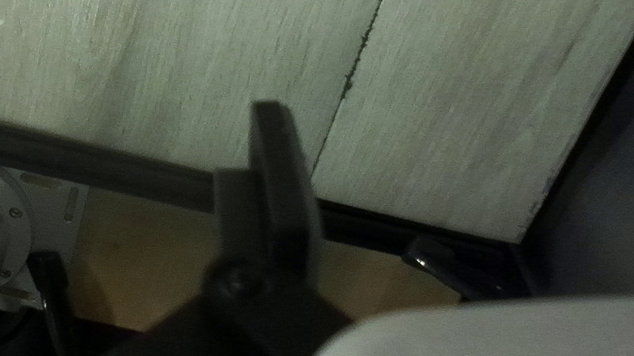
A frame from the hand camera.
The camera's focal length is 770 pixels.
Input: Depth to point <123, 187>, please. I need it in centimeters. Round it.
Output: Looks like 51 cm.
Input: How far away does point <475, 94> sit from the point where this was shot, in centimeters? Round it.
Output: Close to 53 cm.
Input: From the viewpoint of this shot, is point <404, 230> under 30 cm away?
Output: no
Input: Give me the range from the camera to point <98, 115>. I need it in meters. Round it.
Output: About 0.50 m.
